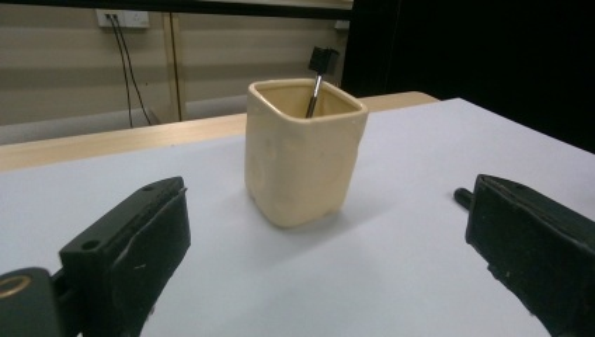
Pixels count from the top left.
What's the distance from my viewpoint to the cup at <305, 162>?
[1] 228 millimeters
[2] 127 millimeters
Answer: [1] 228 millimeters
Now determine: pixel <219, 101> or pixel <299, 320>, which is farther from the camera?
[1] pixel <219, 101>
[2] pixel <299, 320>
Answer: [1] pixel <219, 101>
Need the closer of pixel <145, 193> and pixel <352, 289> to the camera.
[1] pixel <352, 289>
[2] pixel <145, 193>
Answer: [2] pixel <145, 193>
